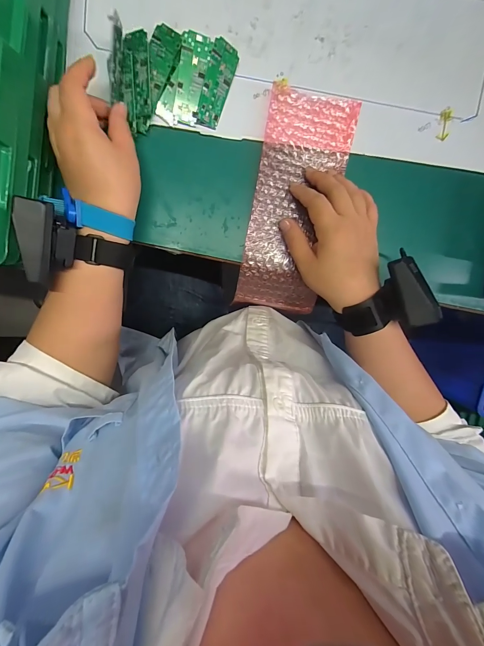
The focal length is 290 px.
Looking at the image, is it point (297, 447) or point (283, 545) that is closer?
point (283, 545)

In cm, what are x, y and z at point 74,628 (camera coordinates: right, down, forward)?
(-4.6, 8.3, 7.8)

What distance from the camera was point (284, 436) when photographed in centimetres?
19.6

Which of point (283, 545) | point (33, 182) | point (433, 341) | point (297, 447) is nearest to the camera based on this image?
point (283, 545)

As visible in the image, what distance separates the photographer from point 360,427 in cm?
20.3

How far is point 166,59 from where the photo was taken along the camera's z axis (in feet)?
0.920

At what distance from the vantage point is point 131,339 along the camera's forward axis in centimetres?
47.5

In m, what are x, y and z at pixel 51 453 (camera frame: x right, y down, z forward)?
(-0.133, 0.091, 0.200)

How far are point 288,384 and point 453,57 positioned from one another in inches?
15.81

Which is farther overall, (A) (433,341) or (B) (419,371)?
(A) (433,341)

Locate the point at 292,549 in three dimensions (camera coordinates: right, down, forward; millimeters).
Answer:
(29, 128, 162)

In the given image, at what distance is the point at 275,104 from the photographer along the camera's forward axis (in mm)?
295

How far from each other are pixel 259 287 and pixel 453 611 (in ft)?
0.924

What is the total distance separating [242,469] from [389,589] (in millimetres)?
88

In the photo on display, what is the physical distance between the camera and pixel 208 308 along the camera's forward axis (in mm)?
510

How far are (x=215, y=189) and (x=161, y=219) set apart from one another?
6.8 cm

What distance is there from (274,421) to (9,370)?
0.231 m

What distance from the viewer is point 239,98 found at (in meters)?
0.302

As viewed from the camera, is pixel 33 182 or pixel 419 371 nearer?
pixel 33 182

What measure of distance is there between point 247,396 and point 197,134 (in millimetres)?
277

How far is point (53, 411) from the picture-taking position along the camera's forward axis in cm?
25.3

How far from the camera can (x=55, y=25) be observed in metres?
0.254

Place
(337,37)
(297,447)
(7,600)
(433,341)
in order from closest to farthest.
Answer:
(7,600)
(297,447)
(337,37)
(433,341)
